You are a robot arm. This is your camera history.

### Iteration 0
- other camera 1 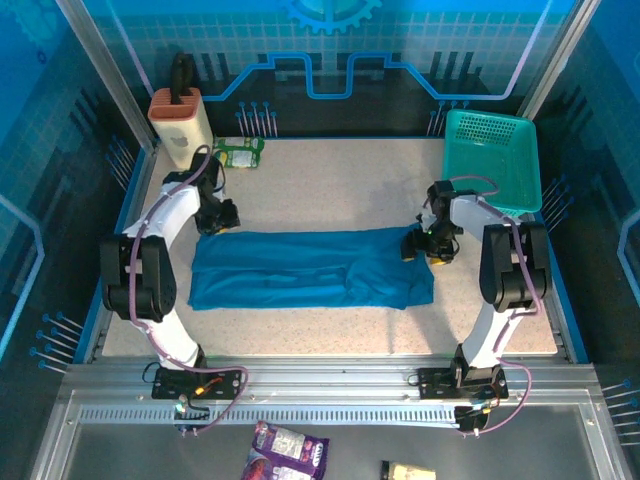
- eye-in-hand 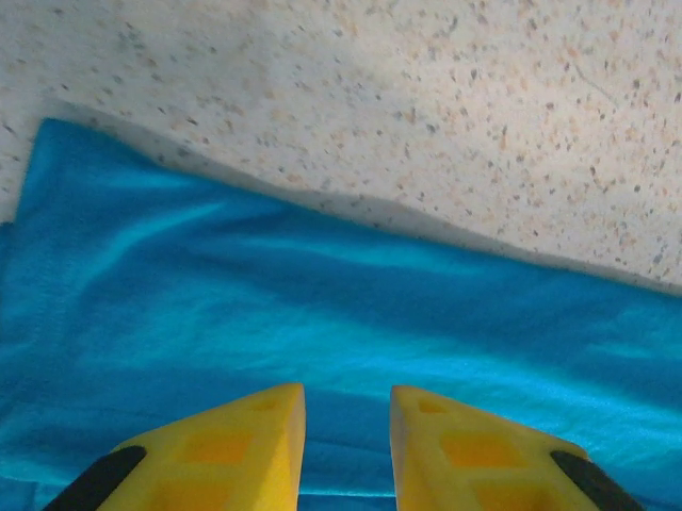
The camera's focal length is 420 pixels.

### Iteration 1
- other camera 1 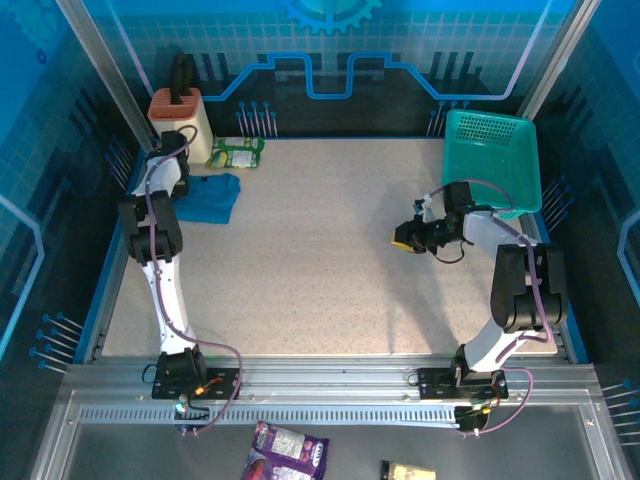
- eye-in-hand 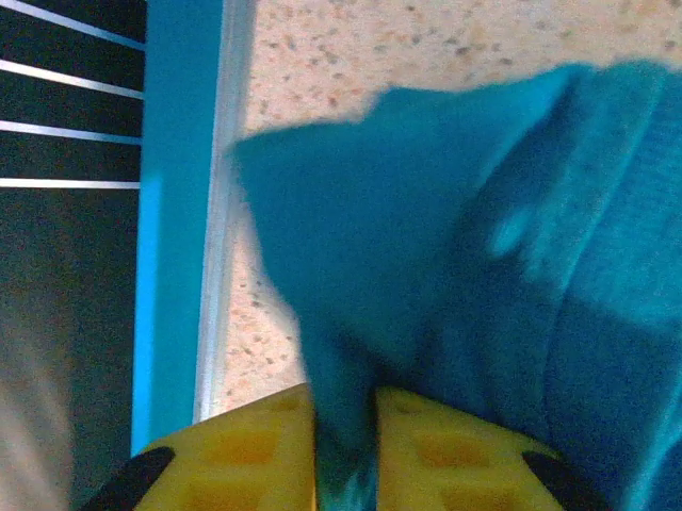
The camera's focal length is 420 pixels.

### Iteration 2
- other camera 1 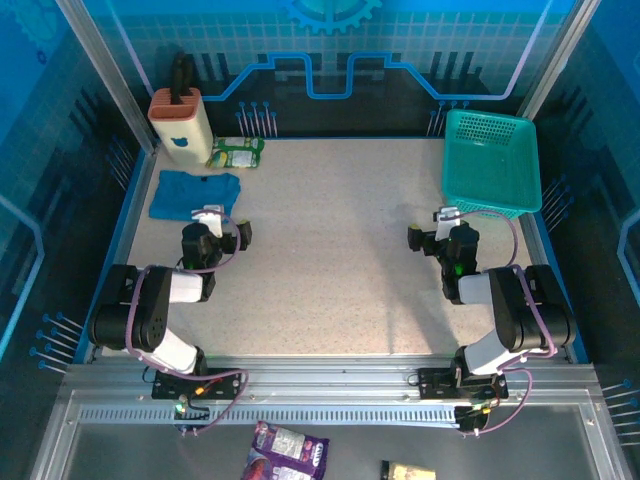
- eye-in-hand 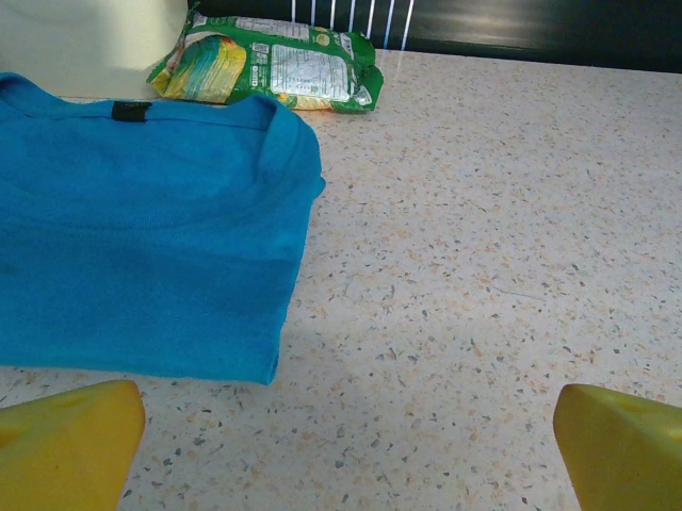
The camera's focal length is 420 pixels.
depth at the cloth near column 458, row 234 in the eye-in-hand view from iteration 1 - 8 cm
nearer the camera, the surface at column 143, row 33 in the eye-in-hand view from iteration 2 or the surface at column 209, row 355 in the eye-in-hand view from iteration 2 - The surface at column 209, row 355 in the eye-in-hand view from iteration 2
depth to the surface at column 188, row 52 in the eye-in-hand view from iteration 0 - 14 cm
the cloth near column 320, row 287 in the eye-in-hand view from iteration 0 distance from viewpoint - 16 cm
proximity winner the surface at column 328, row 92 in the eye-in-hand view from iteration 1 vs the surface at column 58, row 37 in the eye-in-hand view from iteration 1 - The surface at column 328, row 92 in the eye-in-hand view from iteration 1
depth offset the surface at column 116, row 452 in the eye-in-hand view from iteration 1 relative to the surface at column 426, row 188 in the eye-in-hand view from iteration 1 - 12 cm
